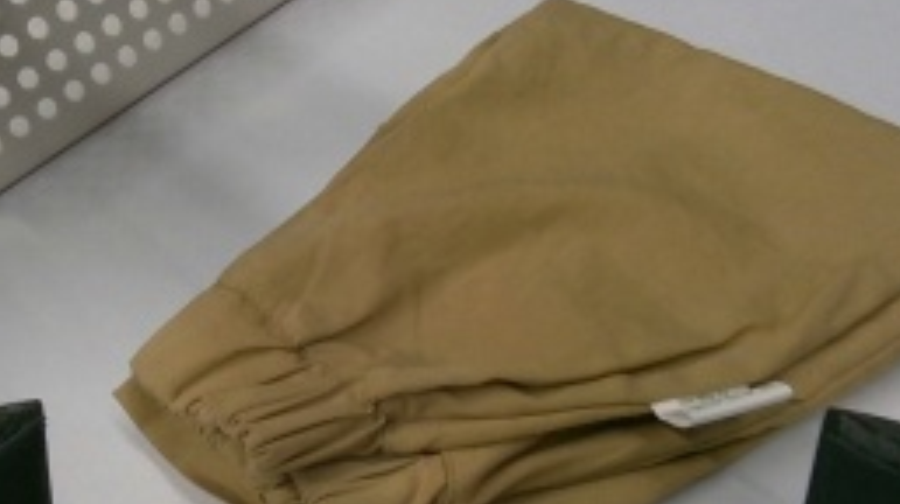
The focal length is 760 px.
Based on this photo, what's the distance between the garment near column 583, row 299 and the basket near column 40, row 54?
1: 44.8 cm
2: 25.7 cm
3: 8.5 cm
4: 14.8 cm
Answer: 2: 25.7 cm
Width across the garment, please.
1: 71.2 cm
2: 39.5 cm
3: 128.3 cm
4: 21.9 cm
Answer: 4: 21.9 cm
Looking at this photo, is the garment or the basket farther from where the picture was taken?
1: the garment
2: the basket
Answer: 2: the basket
